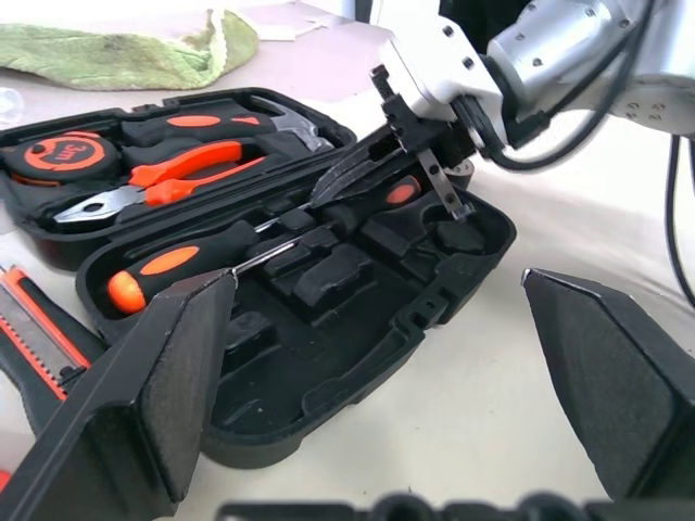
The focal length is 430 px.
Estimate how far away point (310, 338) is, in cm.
21.0
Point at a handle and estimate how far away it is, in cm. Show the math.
Position in the image: (134, 287)
Opposite edges: (111, 300), (253, 229)
Apparent size = sqrt((253 - 111)**2 + (300 - 229)**2) = 159 px
Real size ~ 8.0 cm
Depth = focal length * real size / apparent size = 430 * 8.0 / 159 = 21.6 cm
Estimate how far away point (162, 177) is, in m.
0.264
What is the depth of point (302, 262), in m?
0.239
